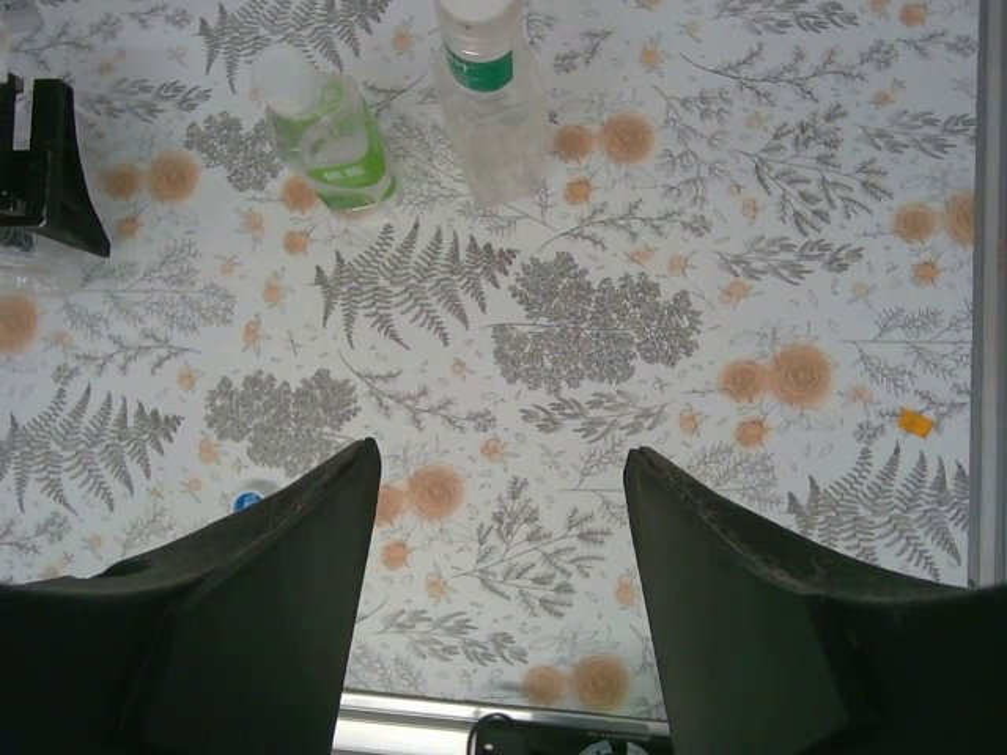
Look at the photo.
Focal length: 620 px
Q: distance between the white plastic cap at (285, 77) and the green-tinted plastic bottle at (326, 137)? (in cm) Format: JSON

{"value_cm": 4.3}

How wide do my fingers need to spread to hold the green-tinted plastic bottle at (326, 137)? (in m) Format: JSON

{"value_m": 0.059}

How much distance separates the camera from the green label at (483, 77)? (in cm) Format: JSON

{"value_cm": 31.4}

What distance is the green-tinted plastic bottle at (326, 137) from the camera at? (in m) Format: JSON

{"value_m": 0.359}

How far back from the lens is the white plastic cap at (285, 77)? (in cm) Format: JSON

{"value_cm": 32.2}

